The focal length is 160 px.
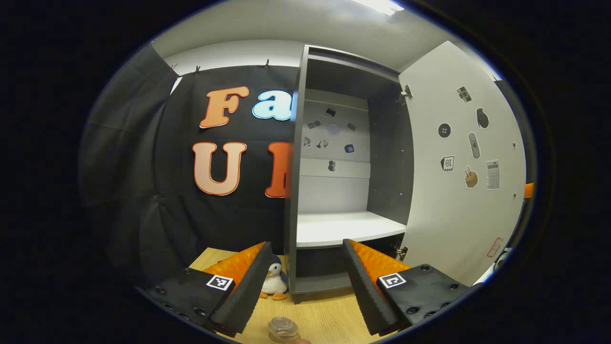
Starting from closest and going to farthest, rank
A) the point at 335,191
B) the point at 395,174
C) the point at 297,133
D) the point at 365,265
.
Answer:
the point at 365,265 < the point at 297,133 < the point at 395,174 < the point at 335,191

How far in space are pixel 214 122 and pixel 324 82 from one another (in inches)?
23.94

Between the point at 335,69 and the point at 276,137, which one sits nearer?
the point at 335,69

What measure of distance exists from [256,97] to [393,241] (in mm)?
995

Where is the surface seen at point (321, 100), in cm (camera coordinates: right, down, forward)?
(7.6, -37.1, 60.5)

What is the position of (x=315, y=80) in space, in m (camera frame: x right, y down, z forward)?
(0.041, -0.399, 0.469)

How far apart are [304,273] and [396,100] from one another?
75.3 centimetres

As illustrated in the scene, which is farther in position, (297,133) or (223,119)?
(223,119)

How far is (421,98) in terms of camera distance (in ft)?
0.974

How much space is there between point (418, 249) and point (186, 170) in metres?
1.068

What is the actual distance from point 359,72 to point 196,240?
121.2cm

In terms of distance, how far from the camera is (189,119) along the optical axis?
25.89 inches

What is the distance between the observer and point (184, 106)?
0.647 meters

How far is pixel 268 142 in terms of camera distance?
0.712 metres

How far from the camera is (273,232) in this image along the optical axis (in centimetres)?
70.6

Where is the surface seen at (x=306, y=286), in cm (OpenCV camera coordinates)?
(0.6, 37.7, 33.6)

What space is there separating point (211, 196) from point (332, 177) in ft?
1.966

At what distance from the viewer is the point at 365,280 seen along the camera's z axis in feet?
0.235

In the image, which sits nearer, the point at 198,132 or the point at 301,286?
the point at 301,286

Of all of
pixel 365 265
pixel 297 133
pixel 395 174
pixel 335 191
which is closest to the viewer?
pixel 365 265

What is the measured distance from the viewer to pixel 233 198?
2.234 feet

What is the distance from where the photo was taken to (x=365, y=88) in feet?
1.607

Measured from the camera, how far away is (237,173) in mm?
686
